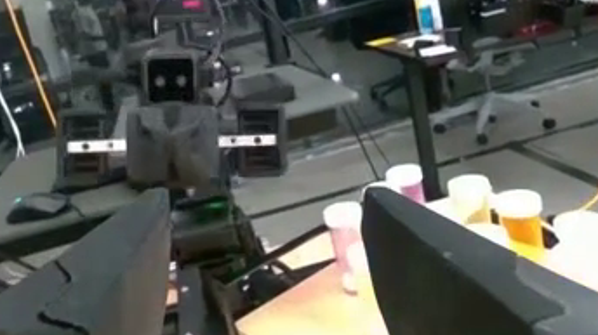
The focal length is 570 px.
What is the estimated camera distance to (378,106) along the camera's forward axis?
12.880 ft

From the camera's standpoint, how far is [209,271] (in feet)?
2.155

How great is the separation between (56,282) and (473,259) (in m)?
0.053

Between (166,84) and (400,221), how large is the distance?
1.290 feet

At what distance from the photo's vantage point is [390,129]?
3.865m

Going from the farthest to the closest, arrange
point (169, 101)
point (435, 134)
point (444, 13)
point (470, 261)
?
point (435, 134)
point (444, 13)
point (169, 101)
point (470, 261)

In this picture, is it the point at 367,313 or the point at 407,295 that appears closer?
the point at 407,295

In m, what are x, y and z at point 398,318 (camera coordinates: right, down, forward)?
(0.015, 0.024, 0.095)

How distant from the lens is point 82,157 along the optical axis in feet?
1.442

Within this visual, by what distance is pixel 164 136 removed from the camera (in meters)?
0.421

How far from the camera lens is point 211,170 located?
0.434 meters

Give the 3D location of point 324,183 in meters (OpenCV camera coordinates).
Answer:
(0.130, 0.082, 3.260)

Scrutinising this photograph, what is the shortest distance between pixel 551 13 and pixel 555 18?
25 mm

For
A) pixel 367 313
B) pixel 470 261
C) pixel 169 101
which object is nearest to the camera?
pixel 470 261

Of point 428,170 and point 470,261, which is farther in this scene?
point 428,170

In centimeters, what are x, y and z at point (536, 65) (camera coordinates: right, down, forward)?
(149.3, -66.4, 376.7)

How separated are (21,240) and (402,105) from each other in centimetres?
331.2

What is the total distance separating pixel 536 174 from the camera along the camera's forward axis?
2.853 m

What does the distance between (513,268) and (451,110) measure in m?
3.755

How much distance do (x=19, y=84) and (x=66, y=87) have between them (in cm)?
29.3

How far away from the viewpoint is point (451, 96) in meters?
3.804

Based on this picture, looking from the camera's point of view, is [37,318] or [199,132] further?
[199,132]

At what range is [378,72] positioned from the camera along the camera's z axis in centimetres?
383.2
